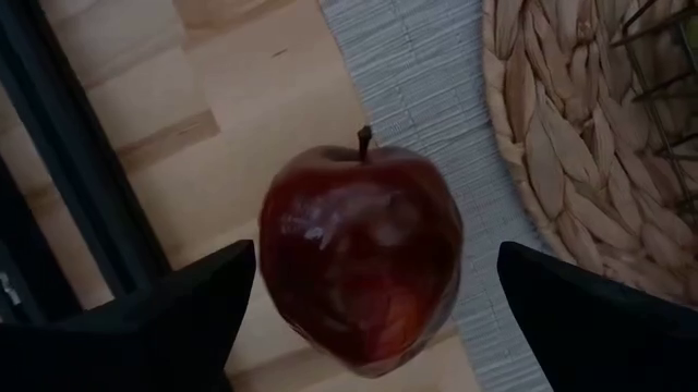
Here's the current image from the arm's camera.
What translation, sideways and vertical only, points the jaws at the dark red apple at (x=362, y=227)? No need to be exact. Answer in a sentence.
Lining up the fingers on the dark red apple at (x=362, y=227) means moving them 7 millimetres left and 13 millimetres up.
